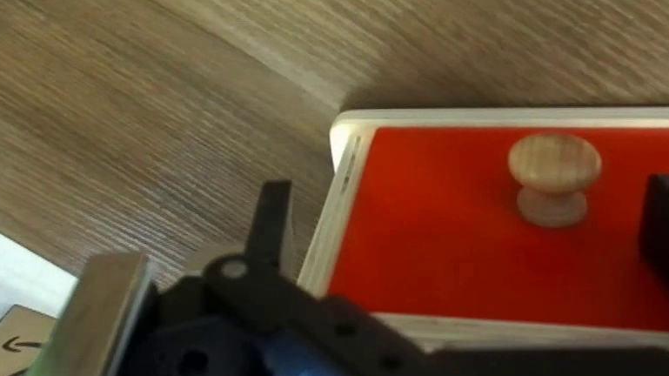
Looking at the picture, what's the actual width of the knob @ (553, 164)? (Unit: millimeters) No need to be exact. Just about 21 mm.
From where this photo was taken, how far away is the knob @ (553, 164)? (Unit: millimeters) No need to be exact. 176 mm or so.
